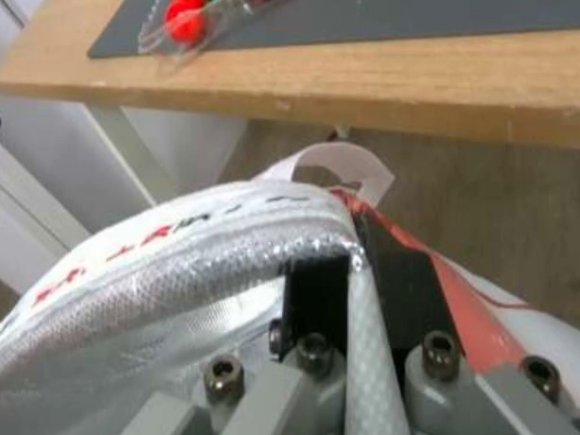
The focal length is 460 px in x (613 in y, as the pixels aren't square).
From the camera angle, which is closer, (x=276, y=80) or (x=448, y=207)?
(x=276, y=80)

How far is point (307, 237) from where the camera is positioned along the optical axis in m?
0.120

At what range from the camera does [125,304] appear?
0.129m

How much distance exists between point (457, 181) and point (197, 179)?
2.816ft

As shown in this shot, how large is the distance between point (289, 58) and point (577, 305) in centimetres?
78.0

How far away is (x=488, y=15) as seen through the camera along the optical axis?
9.36 inches

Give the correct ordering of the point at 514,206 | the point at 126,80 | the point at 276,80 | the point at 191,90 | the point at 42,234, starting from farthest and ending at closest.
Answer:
the point at 42,234 → the point at 514,206 → the point at 126,80 → the point at 191,90 → the point at 276,80

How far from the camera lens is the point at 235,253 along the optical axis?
4.82 inches

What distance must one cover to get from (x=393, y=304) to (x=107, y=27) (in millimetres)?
570

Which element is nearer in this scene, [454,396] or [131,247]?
[454,396]

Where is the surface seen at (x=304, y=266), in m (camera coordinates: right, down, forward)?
(0.004, 0.010, 0.120)

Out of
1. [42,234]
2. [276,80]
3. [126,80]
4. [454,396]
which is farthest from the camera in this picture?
[42,234]

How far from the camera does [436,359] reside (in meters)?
0.091

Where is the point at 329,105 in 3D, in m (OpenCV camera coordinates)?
(0.025, -0.052, 0.284)

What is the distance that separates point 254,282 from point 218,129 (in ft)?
5.016

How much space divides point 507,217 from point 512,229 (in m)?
0.026

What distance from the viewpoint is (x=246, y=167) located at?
62.35 inches

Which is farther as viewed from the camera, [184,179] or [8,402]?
[184,179]

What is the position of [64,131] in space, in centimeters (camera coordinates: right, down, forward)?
(-62.2, -17.8, 130.0)

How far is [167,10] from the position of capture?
0.423m

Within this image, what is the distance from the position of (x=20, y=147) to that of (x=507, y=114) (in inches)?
52.30

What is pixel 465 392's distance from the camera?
0.083 meters

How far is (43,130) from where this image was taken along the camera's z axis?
1.267 metres
